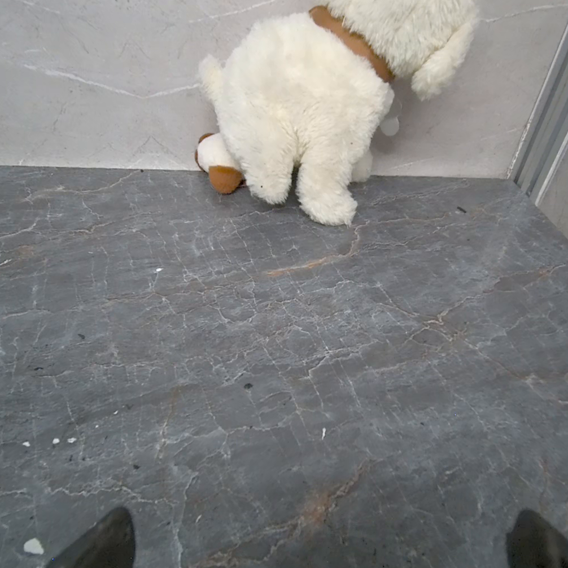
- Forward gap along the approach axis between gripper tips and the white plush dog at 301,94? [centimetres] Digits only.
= 26.6
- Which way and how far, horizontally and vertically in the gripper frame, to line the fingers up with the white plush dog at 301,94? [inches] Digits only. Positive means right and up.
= -0.9, 3.7
